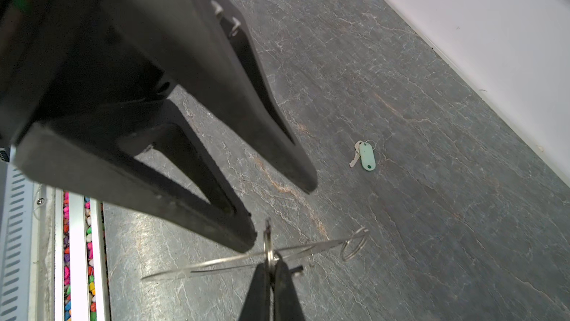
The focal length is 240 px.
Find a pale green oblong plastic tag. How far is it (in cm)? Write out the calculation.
Location: (366, 148)
Edges: (364, 142), (369, 170)
Span in the image = √((369 − 364)² + (170 − 142)²) = 28 px
True span ≈ 4.6 cm
Distance from the camera = focal length × true span / span in the image = 240 × 4.6 / 28 = 39.4 cm
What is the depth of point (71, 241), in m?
0.35
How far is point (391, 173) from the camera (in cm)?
40.5
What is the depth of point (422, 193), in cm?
39.0
